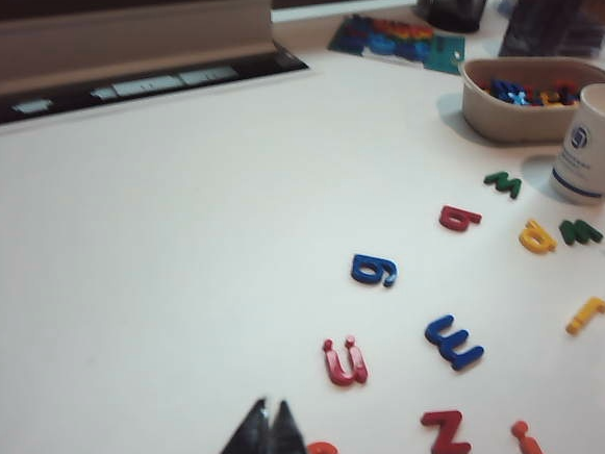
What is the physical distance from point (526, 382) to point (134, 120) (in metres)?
0.39

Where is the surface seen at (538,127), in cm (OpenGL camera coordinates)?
(23.2, 9.8, -46.0)

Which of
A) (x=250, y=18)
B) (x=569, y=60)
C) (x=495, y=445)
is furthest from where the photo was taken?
(x=250, y=18)

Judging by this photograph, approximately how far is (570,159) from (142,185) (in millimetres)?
359

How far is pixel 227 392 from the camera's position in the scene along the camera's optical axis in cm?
26.0

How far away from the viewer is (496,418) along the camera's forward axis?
26.1 centimetres

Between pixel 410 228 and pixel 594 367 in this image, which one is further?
pixel 410 228

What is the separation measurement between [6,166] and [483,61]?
0.47 meters

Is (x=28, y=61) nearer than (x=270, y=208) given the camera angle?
No

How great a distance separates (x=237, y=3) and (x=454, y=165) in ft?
1.09

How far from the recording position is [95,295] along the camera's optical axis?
0.30m

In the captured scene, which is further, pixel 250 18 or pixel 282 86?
pixel 250 18

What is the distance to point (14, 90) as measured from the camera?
0.48 meters

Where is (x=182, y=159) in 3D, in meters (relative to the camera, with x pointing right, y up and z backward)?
(-0.104, 0.058, -0.415)

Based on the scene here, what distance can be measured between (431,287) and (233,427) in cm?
16.2

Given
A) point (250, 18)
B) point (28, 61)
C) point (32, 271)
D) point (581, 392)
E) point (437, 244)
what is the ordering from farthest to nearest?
point (250, 18)
point (28, 61)
point (437, 244)
point (32, 271)
point (581, 392)

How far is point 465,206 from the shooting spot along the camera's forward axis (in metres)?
0.40

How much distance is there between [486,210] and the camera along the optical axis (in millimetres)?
397

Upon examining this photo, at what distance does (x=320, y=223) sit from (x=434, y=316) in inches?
4.43

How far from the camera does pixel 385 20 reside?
69.0 cm

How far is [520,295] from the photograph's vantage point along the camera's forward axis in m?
0.33

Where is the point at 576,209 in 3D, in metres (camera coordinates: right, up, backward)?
(0.239, 0.015, -0.409)

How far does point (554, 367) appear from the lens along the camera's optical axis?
288mm
